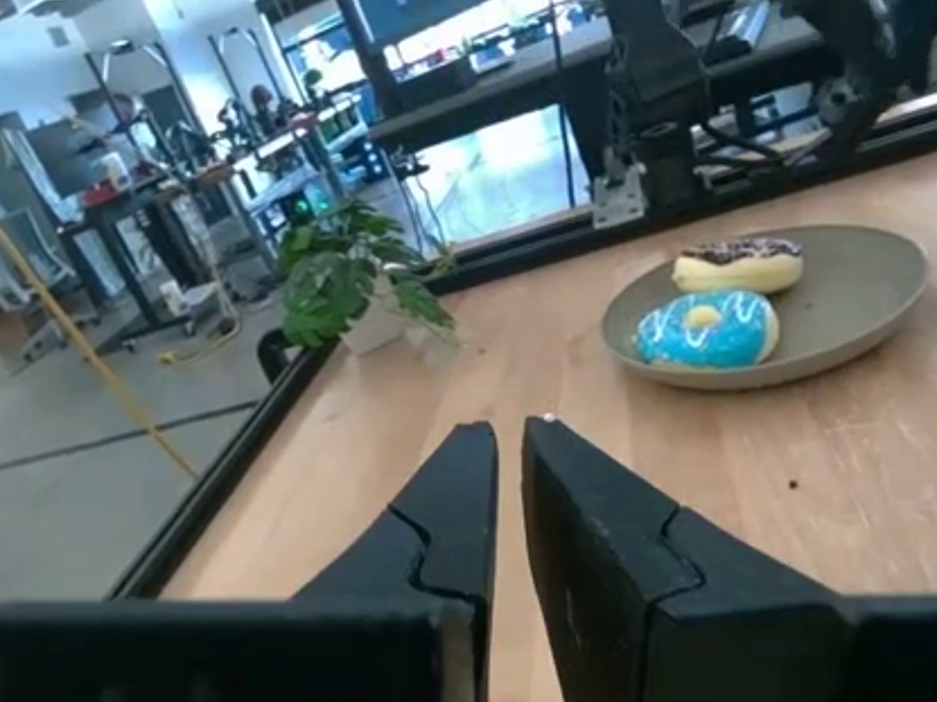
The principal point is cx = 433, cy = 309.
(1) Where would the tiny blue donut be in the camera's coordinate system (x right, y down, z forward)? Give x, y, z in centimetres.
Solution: (16.7, 1.1, 43.3)
